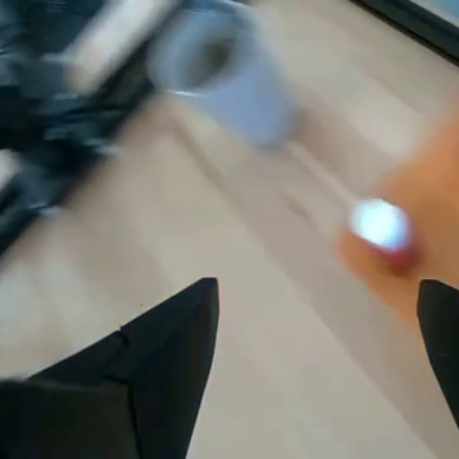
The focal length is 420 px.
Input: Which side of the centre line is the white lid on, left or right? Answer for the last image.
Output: right
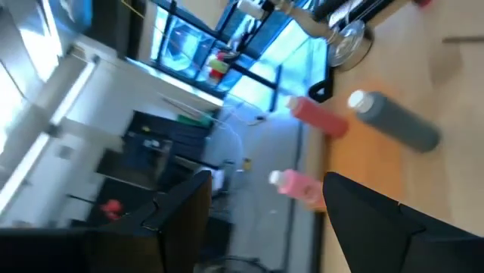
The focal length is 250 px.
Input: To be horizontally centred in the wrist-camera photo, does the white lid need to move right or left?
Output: left
